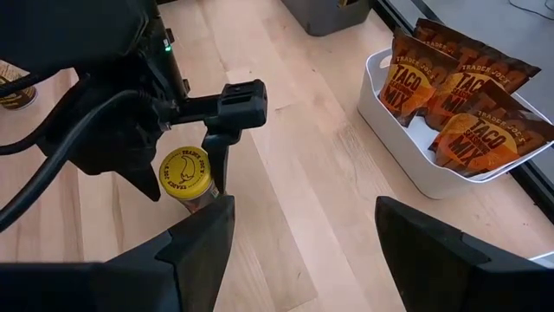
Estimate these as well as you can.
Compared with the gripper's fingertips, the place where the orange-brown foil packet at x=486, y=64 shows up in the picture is higher.
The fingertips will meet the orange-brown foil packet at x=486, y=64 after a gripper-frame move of 21.8 centimeters right, 4.4 centimeters up and 22.6 centimeters forward.
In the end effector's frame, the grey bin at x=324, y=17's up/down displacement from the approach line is 10.8 centimeters up.
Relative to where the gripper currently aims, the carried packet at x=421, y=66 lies 15.2 centimeters right and 4.1 centimeters up.
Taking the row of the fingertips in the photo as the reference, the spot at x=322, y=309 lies below it.
